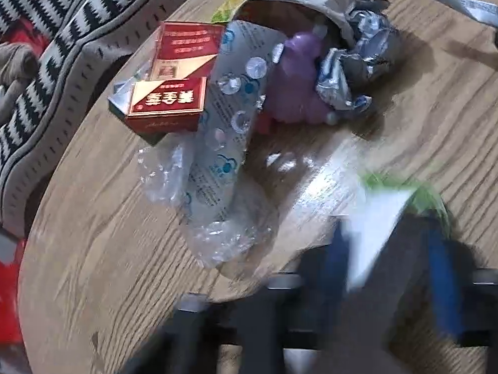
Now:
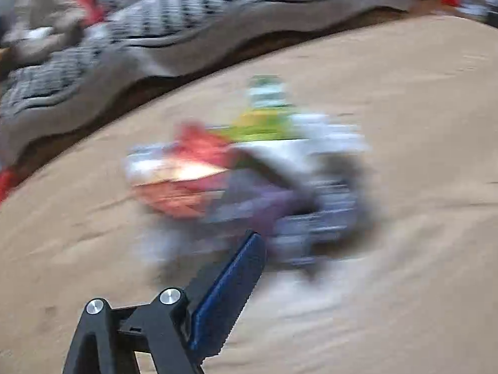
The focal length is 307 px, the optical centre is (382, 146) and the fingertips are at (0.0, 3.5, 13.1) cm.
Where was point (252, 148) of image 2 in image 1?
out of view
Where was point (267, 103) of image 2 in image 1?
out of view
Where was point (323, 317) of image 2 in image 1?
[406, 163]
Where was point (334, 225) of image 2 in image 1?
[382, 51]
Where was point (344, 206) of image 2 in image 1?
[381, 27]
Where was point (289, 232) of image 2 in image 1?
[334, 72]
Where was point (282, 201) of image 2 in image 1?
[309, 42]
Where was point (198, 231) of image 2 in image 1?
[209, 125]
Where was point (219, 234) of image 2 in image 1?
[232, 115]
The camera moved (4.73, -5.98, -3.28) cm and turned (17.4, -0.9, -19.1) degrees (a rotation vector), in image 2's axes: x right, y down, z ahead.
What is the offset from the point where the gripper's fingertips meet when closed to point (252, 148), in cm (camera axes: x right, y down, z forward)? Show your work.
Match in image 1: out of view, so can't triangulate
Depth by eye ~ 21.5 cm
Right of the camera ~ -9.7 cm
Down from the camera ~ 0.1 cm
From the fingertips = (right, down, depth) - fingertips = (-9.7, 0.1, 21.5) - (0.0, 3.5, 13.1) = (-9.7, -3.4, 8.4) cm
If I closed now, would that point be between the fingertips? no
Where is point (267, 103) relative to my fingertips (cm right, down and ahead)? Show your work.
Match in image 1: out of view, so can't triangulate
Depth by eye ~ 34.2 cm
Right of the camera ~ -13.5 cm
Down from the camera ~ -5.0 cm
From the fingertips = (right, down, depth) - fingertips = (-13.5, -5.0, 34.2) - (0.0, 3.5, 13.1) = (-13.5, -8.5, 21.1) cm
If I closed now, would that point be between the fingertips? no
